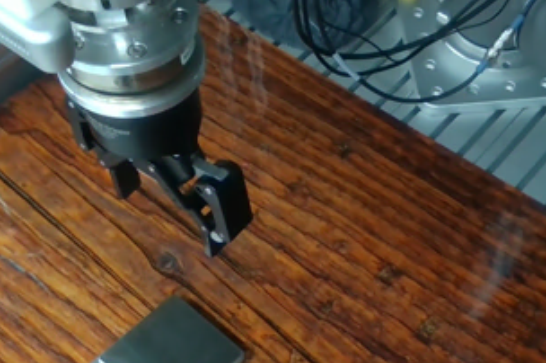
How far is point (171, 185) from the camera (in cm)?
56.5
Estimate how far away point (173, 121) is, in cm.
51.4
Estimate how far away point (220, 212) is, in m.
0.555
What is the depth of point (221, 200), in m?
0.548
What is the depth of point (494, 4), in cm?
92.8
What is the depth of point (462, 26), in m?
0.991
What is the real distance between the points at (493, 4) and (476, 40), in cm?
6.3
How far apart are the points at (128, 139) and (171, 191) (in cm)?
6.2
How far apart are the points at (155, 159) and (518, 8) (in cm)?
52.6
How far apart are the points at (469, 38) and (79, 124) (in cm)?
55.7
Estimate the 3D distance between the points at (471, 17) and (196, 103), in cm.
54.6
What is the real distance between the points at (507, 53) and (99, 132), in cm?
62.2
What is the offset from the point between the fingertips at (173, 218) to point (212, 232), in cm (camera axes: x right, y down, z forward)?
3.7, 1.5, -4.7
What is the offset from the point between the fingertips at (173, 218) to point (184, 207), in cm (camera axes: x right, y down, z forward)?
2.1, -0.1, -7.2
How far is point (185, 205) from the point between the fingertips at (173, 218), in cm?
7.8
